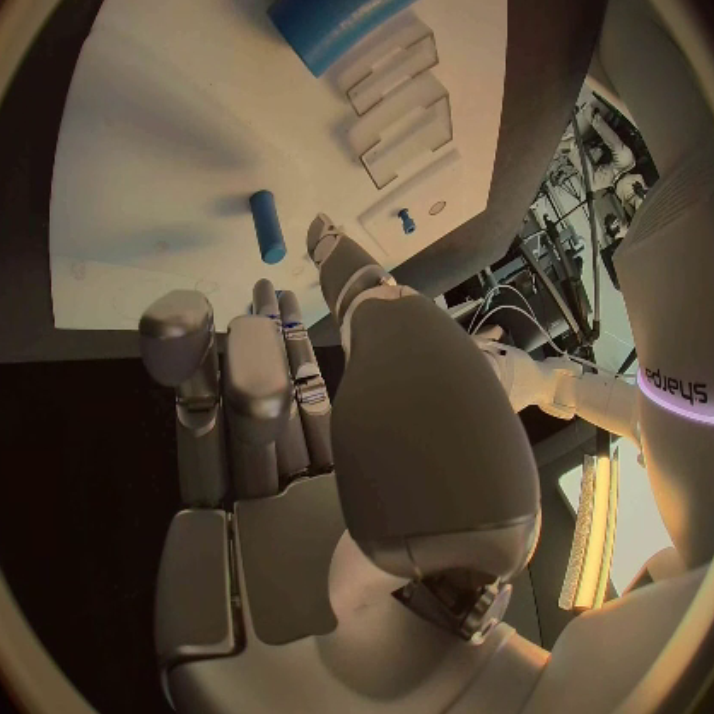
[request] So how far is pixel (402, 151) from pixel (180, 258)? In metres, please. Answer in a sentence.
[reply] Going straight from pixel (402, 151) to pixel (180, 258) covers 0.183m.
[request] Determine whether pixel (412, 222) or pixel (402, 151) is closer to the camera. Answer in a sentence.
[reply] Looking at pixel (412, 222) and pixel (402, 151), what sits nearer the lens is pixel (402, 151).
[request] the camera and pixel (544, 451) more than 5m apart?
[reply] no
